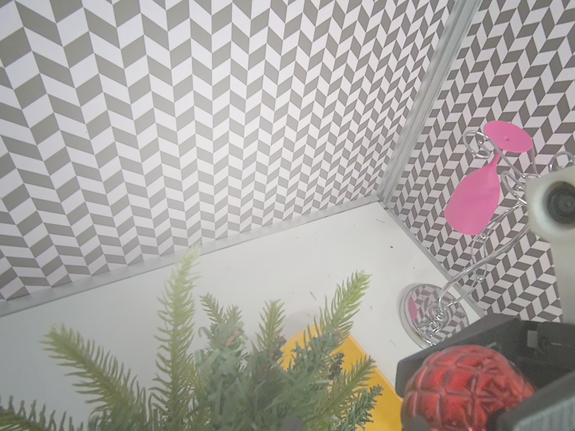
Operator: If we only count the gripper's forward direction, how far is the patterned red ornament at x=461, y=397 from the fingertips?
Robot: 12 mm
